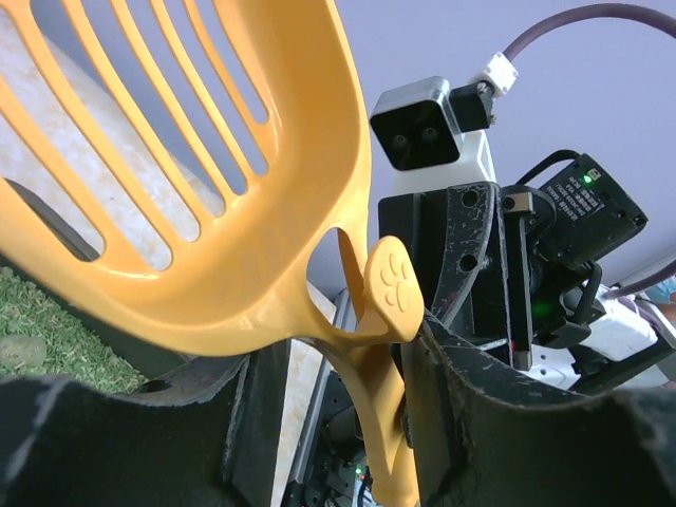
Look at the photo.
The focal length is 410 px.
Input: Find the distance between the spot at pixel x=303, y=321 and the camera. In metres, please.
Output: 0.097 meters
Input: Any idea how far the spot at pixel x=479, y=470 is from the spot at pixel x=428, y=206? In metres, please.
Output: 0.163 meters
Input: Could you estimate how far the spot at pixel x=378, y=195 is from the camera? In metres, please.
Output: 0.678 meters
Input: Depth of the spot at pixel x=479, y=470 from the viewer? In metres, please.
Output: 0.060 meters
